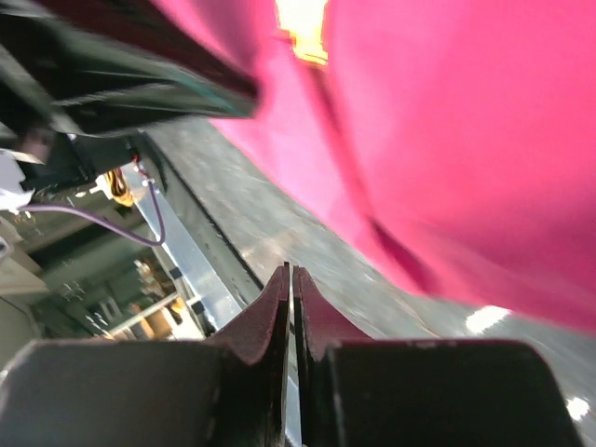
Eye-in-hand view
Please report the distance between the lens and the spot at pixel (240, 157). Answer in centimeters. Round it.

about 23 centimeters

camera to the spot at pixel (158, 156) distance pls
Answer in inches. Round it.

about 17 inches

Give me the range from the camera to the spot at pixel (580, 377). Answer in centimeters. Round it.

about 10 centimeters

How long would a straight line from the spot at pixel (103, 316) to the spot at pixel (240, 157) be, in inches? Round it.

about 197 inches

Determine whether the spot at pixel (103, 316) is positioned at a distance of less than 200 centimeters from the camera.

no

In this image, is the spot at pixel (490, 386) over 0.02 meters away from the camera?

yes

